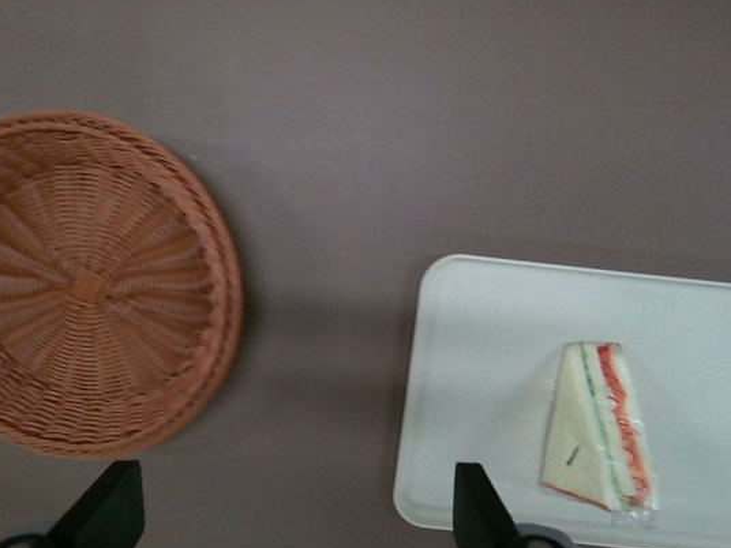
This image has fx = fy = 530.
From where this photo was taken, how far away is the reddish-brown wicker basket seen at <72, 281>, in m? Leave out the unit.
0.46
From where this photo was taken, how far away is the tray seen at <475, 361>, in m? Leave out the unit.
0.49
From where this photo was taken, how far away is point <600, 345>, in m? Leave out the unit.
0.49
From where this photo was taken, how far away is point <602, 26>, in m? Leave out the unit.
0.46
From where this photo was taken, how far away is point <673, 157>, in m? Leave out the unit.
0.47
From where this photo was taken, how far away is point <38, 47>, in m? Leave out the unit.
0.45
